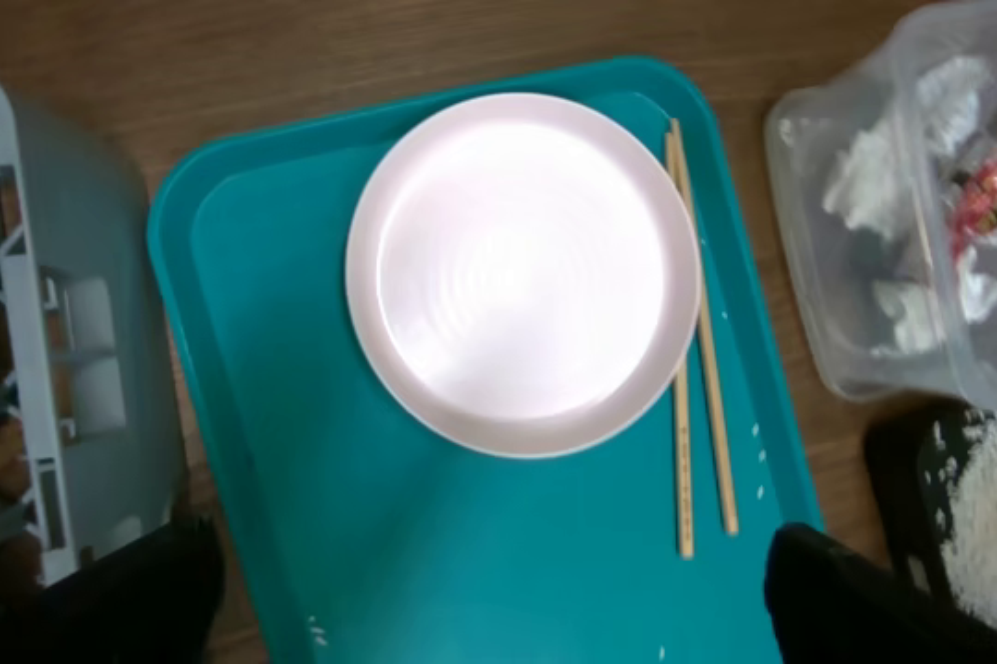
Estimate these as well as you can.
### Give me the depth of the wooden chopstick at column 676, row 135. Answer in cm.
34.3

### More than 10 cm wide: is that true of the white bowl? Reply YES or NO.
YES

### depth of the white bowl
Answer in cm.
32.0

